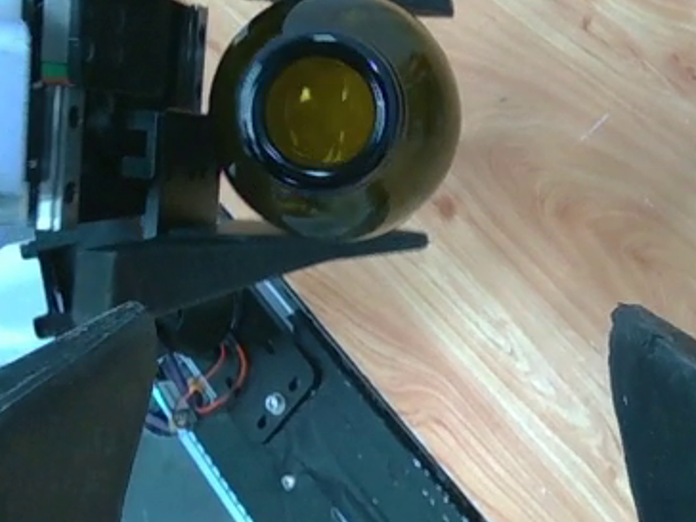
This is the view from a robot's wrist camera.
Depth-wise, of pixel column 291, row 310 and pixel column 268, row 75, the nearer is pixel column 268, row 75.
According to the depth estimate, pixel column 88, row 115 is 22 cm from the camera.
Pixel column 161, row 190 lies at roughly 24 cm from the camera.
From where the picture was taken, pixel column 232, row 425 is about 58 cm away.
